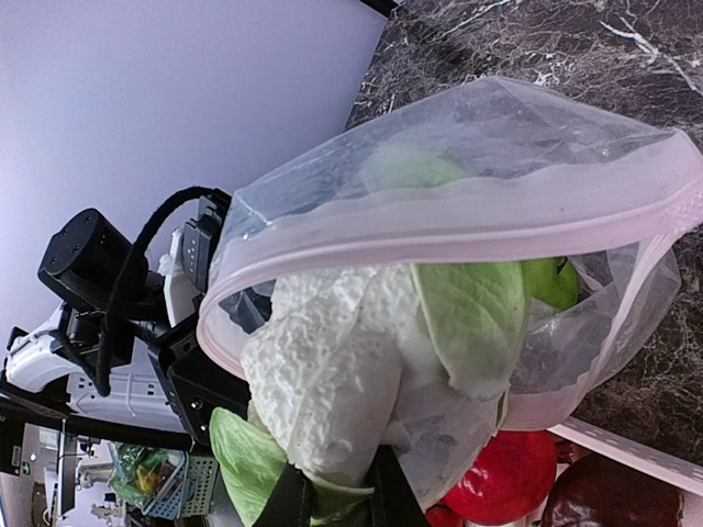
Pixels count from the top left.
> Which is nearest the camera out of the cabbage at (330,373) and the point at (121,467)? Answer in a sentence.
Measured from the camera, the closer of the cabbage at (330,373) and the point at (121,467) is the cabbage at (330,373).
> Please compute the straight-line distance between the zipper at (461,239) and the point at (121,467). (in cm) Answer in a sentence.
A straight line from the zipper at (461,239) to the point at (121,467) would be 92 cm long.
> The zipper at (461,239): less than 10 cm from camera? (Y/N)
Y
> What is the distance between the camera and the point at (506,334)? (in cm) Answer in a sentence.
From the lens, the point at (506,334) is about 8 cm away.
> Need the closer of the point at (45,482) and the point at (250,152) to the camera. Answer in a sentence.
In this photo, of the point at (45,482) and the point at (250,152), the one closer to the camera is the point at (250,152).
